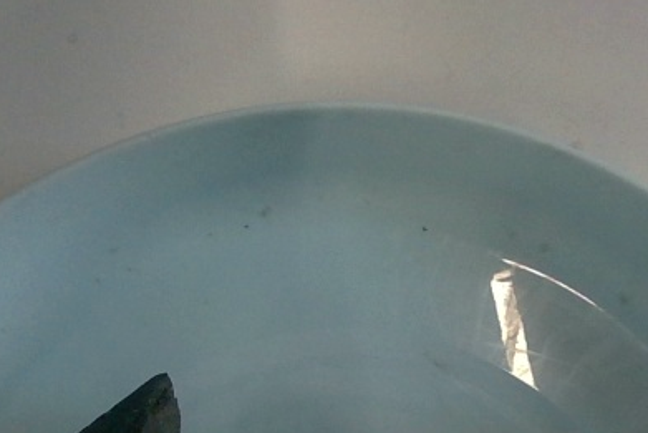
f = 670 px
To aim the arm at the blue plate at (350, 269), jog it 17 mm to the left and 6 mm up.
